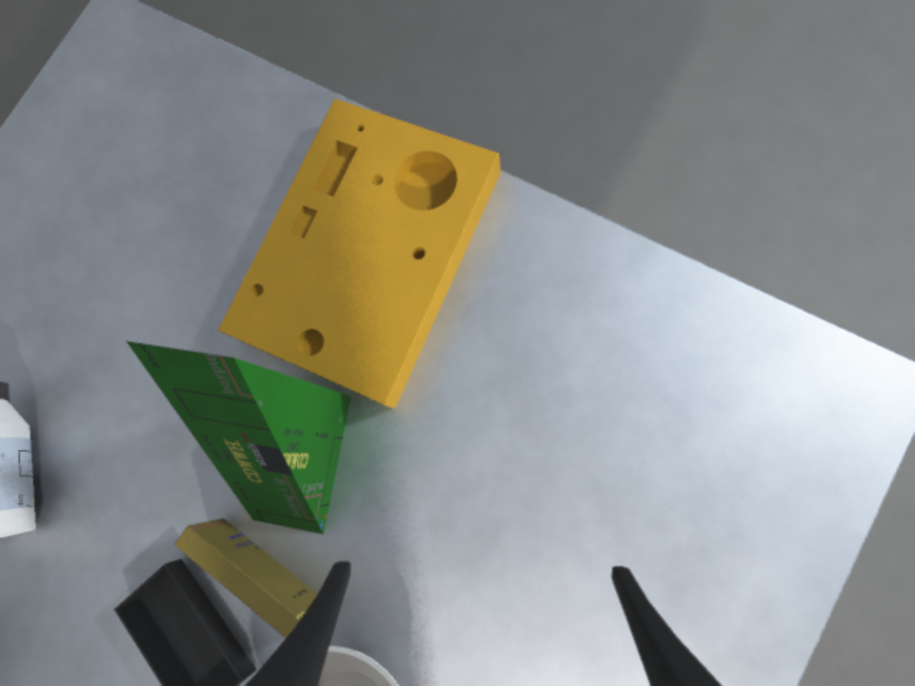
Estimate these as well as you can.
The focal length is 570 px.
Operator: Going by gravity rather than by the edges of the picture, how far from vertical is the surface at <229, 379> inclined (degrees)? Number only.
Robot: 30
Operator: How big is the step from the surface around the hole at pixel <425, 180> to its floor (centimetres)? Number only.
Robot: 1.7
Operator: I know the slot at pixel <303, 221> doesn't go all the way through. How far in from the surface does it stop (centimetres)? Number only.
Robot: 0.5
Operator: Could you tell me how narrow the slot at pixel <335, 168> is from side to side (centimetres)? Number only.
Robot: 1.8
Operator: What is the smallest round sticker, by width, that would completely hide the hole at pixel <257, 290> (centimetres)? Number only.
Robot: 1.0
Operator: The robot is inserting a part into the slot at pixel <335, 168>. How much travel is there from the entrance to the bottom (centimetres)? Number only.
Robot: 0.9
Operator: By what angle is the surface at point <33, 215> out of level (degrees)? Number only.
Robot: 0
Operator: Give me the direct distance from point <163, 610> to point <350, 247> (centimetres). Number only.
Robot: 28.6
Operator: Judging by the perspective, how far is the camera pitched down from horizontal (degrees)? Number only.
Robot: 77
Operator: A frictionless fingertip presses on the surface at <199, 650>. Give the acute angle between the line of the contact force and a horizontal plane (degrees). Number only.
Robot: 90
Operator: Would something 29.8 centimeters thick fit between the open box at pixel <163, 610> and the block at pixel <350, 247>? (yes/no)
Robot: no
